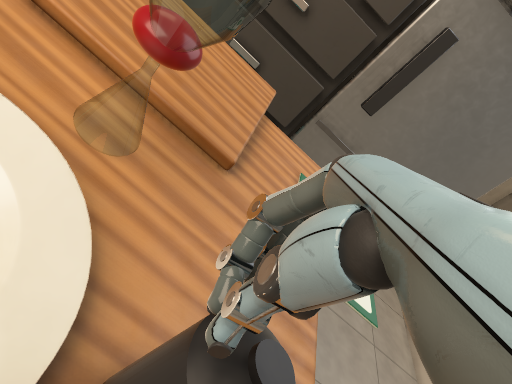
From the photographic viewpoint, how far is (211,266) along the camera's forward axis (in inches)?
18.95

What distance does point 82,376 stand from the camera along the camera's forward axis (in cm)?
29.7

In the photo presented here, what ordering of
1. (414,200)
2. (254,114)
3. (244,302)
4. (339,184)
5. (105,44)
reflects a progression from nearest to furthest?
(414,200)
(339,184)
(244,302)
(105,44)
(254,114)

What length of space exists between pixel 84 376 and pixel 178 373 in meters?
0.14

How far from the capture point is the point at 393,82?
1728 millimetres

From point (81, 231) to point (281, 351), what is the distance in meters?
0.23

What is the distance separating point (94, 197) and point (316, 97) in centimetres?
166.8

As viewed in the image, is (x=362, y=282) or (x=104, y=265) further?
(x=104, y=265)

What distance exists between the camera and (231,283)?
0.612ft

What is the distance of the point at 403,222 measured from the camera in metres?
0.09

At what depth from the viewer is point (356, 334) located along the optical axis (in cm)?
208.4

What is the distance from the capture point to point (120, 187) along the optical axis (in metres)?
0.46

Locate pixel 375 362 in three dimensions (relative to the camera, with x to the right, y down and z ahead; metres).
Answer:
(0.686, 0.979, 2.036)

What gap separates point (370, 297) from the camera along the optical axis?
721 millimetres

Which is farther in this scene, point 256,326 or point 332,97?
point 332,97

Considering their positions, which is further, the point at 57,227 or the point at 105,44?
the point at 105,44

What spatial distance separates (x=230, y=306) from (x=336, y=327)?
201.3 centimetres

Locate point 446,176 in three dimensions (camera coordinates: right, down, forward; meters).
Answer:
(1.070, -0.087, 1.992)

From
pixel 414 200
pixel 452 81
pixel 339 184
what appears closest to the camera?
pixel 414 200

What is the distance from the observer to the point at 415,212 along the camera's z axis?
0.289ft

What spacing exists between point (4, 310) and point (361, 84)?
1857mm

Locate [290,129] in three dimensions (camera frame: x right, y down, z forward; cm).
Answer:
(19.8, -35.8, 203.2)

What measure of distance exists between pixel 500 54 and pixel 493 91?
0.17m
